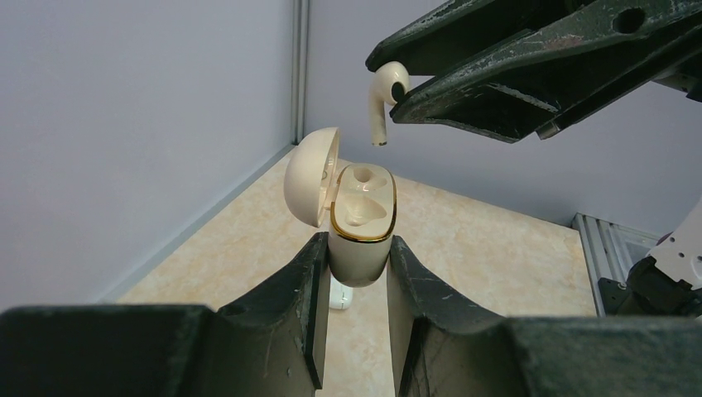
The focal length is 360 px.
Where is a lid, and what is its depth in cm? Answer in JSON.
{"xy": [313, 160], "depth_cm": 11.7}
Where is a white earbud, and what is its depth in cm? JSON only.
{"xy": [391, 80], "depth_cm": 12.5}
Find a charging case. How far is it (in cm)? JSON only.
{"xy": [354, 193], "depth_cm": 12.6}
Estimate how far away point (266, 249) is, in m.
0.637
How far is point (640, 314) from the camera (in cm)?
54.5
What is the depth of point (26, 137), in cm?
38.3
